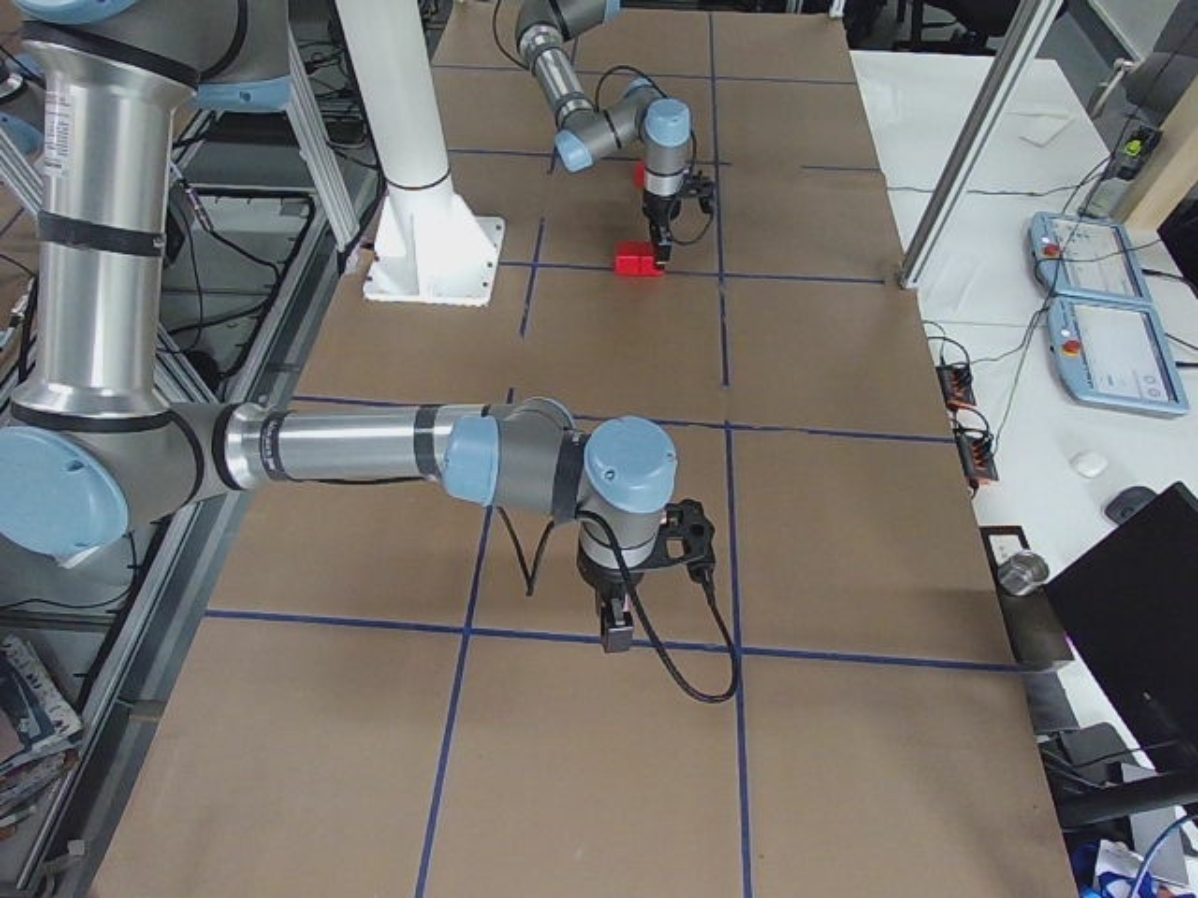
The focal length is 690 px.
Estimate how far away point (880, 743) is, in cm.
93.4
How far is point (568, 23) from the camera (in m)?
1.451
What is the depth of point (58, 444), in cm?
55.4
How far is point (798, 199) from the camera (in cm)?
162.2
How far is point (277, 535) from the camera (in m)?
1.114
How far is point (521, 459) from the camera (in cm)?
57.1
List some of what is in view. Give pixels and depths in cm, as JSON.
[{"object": "black monitor", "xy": [1129, 605], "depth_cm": 85.5}, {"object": "aluminium frame post", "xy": [1028, 28], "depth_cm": 101.9}, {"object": "brown paper mat", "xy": [438, 704], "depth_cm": 96.5}, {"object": "metal cup", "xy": [1021, 575], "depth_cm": 108.5}]
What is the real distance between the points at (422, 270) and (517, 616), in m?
0.731
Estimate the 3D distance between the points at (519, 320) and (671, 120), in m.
0.467
